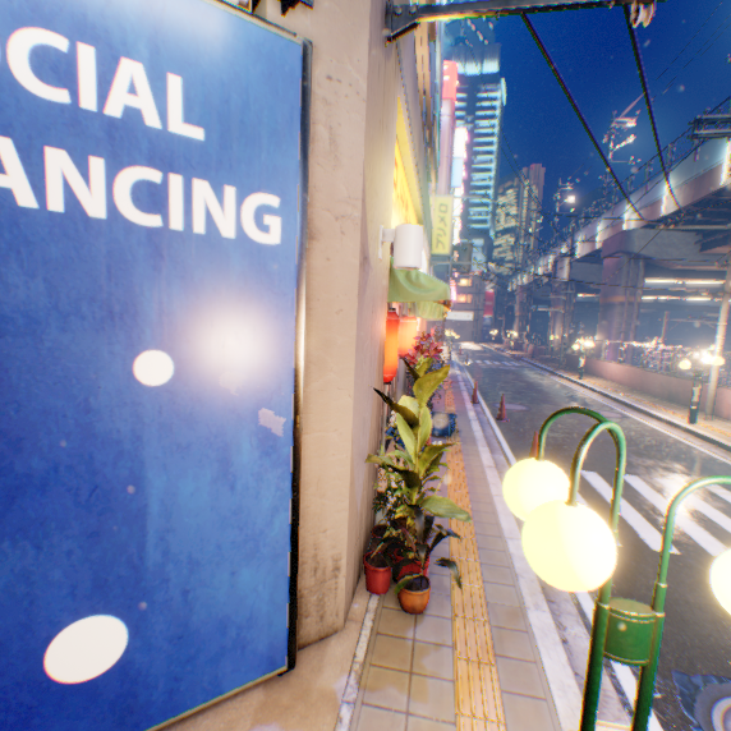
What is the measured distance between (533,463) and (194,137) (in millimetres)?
2450

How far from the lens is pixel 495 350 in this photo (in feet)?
171

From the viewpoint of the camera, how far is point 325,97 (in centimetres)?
295

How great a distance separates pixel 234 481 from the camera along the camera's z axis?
8.70 ft

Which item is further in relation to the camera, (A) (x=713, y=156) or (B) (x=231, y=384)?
(A) (x=713, y=156)

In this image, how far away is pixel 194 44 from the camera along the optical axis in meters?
2.26

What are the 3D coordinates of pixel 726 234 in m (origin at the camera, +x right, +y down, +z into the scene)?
(19.69, -7.11, 22.63)

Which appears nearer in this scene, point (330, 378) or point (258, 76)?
point (258, 76)

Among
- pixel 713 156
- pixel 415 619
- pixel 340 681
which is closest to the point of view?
pixel 340 681

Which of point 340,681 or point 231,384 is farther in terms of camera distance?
point 340,681

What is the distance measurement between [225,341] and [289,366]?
458mm

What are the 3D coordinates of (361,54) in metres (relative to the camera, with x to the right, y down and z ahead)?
(-0.03, -2.30, 3.07)

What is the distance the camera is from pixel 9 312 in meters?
1.94

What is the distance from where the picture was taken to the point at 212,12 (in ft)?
7.51

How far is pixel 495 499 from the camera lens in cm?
652

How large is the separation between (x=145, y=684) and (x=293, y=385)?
2.05m

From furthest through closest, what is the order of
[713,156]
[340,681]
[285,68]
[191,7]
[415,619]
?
1. [713,156]
2. [415,619]
3. [340,681]
4. [285,68]
5. [191,7]

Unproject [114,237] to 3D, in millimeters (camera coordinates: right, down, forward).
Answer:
(-1313, -669, 2141)

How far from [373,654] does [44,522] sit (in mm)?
2652

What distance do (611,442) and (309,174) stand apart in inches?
443

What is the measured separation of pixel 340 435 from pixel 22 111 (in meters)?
2.66

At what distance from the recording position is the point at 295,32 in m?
2.78

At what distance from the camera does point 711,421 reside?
13.5 meters
